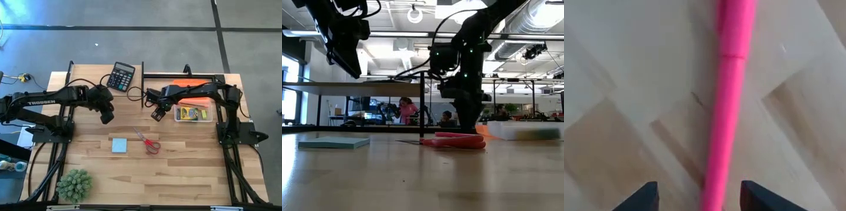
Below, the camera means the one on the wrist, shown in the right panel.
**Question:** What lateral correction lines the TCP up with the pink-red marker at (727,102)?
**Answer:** right 0.011 m

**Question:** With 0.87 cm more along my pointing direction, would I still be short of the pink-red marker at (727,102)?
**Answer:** yes

